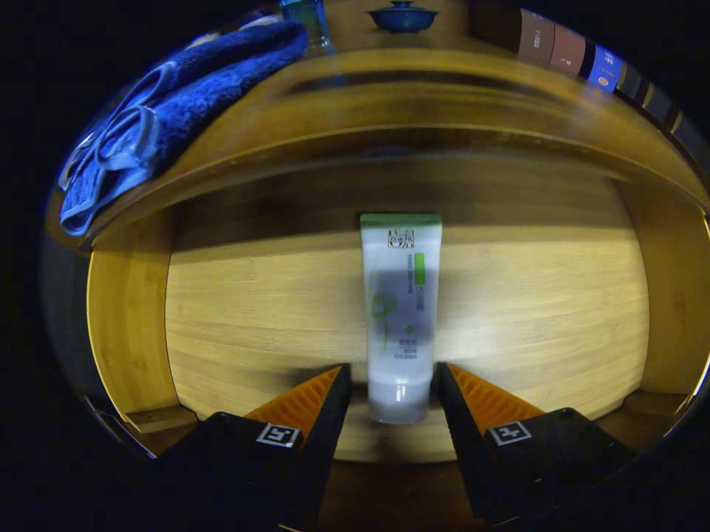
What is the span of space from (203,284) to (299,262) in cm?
10.5

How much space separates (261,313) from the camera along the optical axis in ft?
0.567

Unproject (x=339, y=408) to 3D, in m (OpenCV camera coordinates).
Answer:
(-0.012, 0.086, 0.108)

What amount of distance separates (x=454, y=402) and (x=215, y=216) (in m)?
0.260

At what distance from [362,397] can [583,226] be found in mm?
236

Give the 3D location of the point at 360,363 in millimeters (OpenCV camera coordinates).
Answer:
(2, 74, 148)

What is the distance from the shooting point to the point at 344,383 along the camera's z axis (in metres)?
0.129

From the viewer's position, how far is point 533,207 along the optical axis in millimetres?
147

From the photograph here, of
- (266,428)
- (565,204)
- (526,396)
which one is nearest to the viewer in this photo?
(266,428)

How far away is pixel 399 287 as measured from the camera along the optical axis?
136 millimetres

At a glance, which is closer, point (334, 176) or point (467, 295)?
point (467, 295)

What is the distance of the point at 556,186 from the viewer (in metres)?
0.145

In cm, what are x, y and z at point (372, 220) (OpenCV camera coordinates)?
(1.0, -3.3, 15.2)

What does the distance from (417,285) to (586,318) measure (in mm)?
142

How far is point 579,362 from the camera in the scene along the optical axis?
108 millimetres

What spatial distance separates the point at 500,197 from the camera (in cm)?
15.5

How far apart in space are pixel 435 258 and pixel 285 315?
11.3 centimetres

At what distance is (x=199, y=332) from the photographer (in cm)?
18.4

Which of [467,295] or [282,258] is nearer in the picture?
[467,295]

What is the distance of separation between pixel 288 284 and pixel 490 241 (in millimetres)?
150

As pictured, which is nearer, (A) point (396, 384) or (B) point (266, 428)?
(B) point (266, 428)

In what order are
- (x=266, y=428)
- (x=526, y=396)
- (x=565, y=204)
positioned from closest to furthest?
(x=266, y=428) → (x=526, y=396) → (x=565, y=204)

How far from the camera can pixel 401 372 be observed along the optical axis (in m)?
0.123
